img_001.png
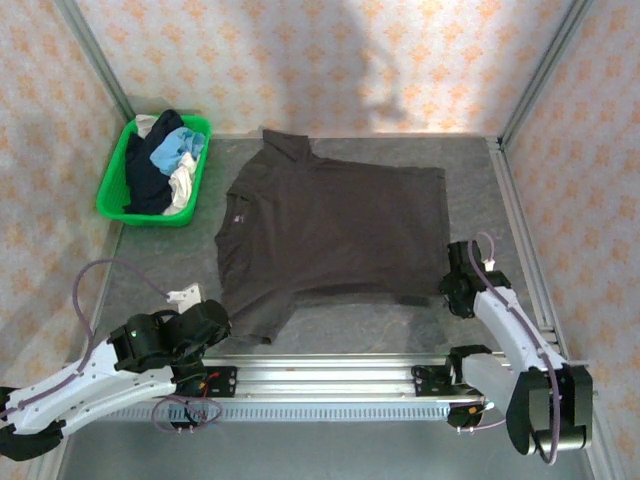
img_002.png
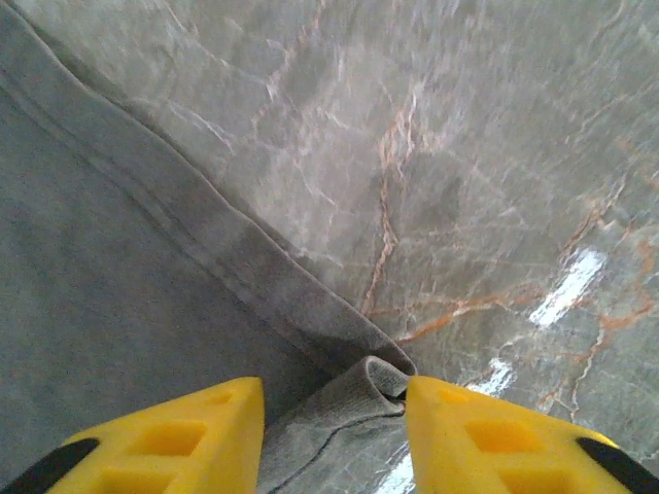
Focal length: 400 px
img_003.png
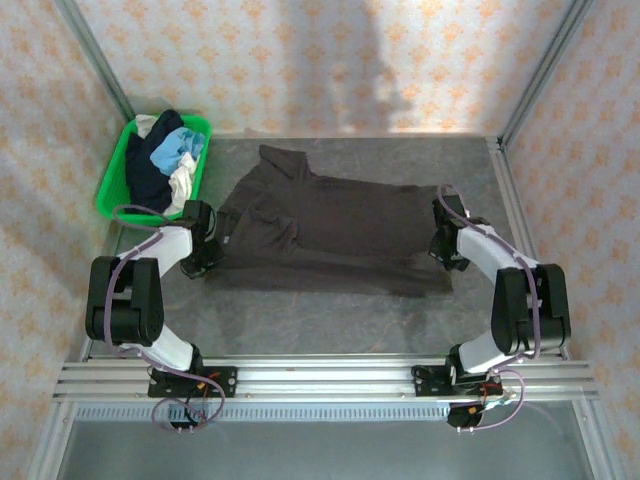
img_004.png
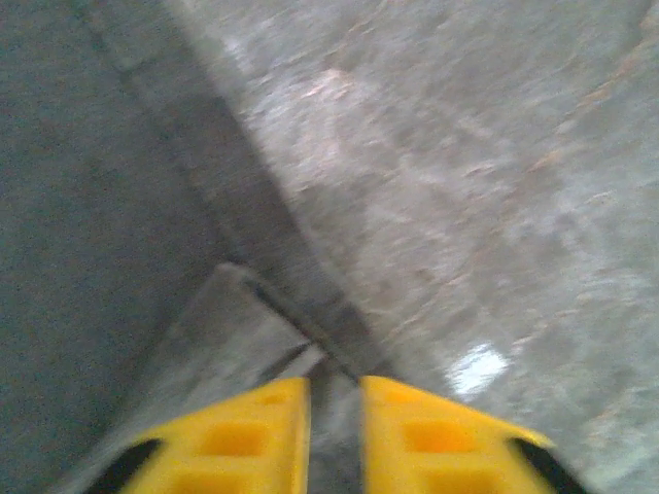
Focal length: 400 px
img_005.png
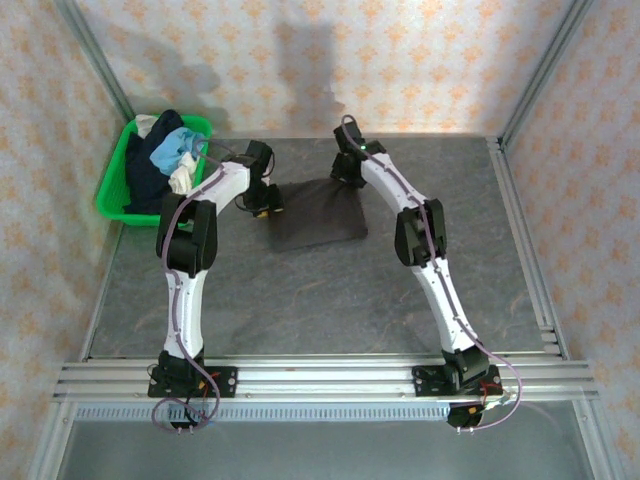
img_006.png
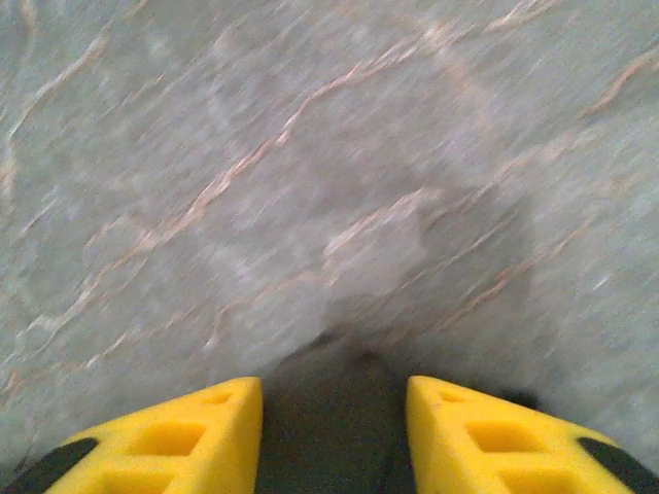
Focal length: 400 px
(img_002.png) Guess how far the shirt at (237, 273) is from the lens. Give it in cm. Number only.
12.9
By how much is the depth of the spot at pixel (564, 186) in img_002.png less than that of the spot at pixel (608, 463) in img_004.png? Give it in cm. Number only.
2.6
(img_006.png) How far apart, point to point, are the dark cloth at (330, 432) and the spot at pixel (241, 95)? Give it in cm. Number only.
10.6
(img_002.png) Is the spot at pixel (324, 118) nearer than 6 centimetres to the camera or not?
no
